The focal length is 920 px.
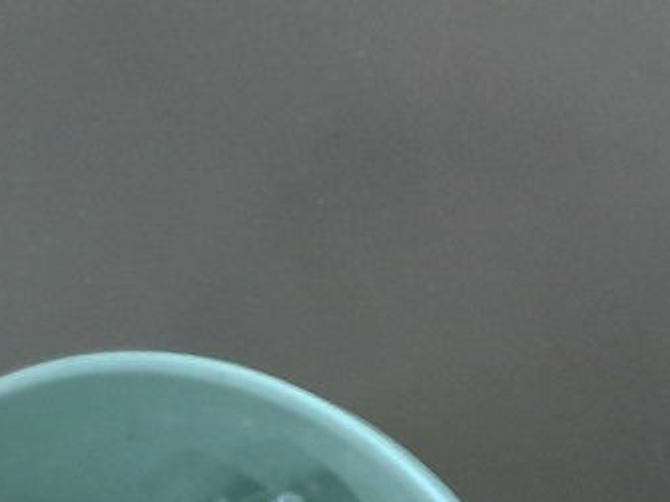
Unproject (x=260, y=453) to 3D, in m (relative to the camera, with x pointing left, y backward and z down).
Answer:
(0.014, -0.181, 0.039)

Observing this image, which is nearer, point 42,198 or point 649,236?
point 649,236

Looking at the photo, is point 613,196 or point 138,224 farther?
point 138,224

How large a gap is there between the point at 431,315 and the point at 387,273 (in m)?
0.013

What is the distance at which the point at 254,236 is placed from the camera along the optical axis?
203mm

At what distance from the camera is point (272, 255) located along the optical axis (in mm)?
201

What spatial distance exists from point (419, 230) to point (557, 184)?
30mm

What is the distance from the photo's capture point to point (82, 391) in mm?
156

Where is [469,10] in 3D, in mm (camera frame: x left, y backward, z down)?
(-28, -191, -51)

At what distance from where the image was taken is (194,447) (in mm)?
181

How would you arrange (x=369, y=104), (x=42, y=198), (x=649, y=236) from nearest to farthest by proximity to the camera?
(x=649, y=236) < (x=369, y=104) < (x=42, y=198)

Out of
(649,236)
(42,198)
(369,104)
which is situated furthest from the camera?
(42,198)

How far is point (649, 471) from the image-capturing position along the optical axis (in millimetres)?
170

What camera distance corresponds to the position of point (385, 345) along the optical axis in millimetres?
190

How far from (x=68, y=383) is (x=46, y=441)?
2.1 cm

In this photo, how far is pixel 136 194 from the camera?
21.3cm

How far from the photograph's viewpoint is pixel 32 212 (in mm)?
222

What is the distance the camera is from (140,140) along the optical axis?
0.214 metres

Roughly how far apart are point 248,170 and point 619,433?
9.6 cm

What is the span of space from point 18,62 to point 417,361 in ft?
0.391

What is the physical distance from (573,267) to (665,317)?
0.020m

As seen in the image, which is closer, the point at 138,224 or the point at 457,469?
the point at 457,469

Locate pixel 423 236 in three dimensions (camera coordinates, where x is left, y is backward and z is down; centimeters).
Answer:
(-1.8, -19.0, -0.3)
